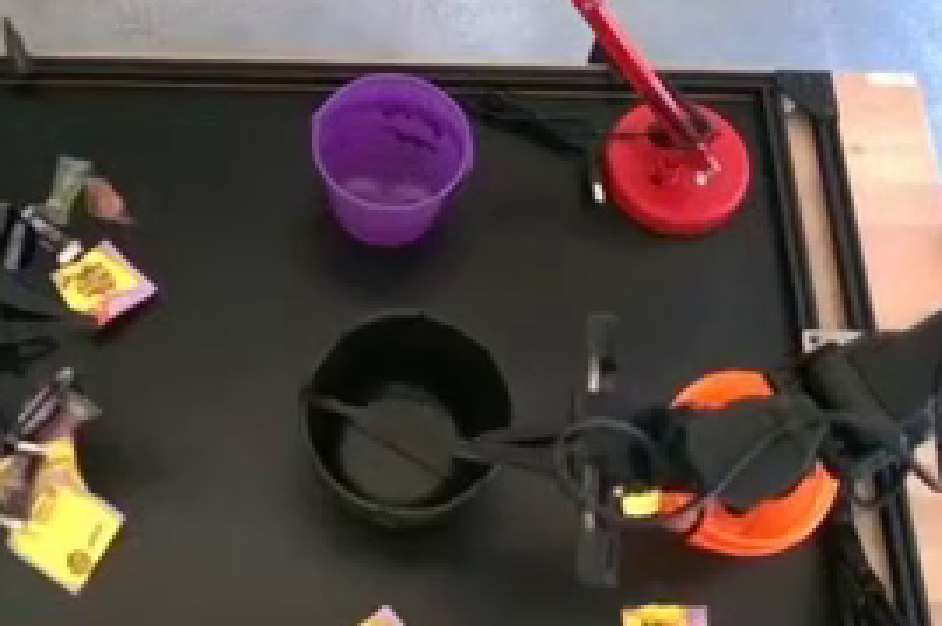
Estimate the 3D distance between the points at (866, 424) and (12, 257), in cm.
61.8
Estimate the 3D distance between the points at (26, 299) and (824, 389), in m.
0.560
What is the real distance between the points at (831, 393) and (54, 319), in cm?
54.3
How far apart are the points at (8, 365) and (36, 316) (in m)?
0.042
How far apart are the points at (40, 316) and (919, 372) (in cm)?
60.3
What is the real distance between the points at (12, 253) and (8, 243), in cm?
1.0
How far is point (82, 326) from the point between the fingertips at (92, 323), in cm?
0.9
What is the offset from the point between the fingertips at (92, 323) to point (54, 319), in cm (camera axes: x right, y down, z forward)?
-3.0, -0.2, 0.5
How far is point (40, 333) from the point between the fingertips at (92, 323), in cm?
3.9
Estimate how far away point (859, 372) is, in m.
0.698
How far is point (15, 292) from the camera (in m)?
0.837
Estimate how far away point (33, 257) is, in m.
0.901
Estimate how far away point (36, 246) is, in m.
0.904
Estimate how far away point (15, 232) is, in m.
0.879
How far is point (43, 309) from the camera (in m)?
0.835
